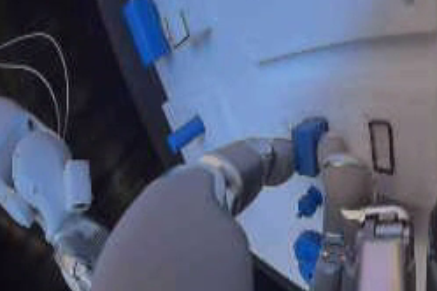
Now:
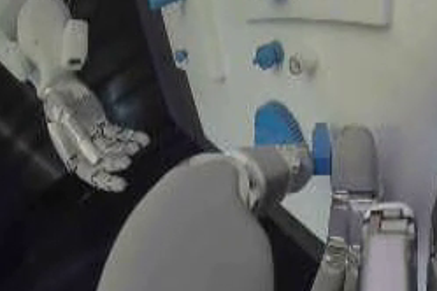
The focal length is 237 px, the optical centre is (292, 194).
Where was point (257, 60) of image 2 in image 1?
[299, 211]
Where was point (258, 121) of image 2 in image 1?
[300, 249]
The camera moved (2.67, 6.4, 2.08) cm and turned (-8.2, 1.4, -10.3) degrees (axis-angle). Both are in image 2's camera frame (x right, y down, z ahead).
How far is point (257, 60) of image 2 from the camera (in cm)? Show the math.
In image 1: (299, 211)
Lens distortion: too large to triangulate
Depth ≈ 15.6 cm
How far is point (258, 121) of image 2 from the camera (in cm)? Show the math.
In image 1: (300, 249)
Lens distortion: too large to triangulate
Depth ≈ 20.3 cm
